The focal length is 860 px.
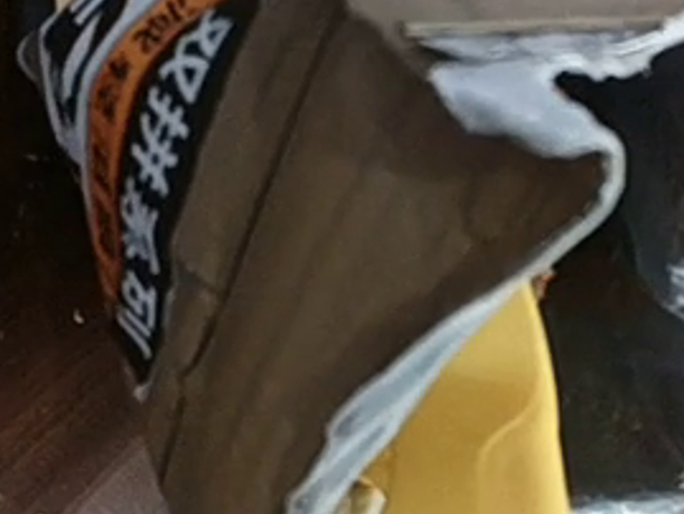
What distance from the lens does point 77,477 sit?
9.37 inches

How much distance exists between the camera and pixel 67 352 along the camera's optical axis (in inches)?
9.72

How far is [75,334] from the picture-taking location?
251 millimetres

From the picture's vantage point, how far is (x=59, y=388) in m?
0.242

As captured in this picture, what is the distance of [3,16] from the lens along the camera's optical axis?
9.88 inches

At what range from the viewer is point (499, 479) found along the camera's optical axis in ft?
0.302

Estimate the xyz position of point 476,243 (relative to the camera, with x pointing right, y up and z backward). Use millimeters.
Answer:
(13, 1, -84)

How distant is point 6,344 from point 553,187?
0.192m

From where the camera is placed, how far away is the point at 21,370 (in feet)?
0.760

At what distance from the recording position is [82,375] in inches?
9.82

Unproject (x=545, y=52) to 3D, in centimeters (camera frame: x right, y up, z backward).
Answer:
(2.0, 2.1, -8.4)

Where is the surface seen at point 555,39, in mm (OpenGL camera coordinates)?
(22, 23, -84)

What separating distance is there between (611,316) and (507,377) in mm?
85

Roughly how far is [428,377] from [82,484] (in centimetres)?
18.2

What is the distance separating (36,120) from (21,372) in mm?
78

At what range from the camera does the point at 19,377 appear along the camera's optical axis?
0.230 m
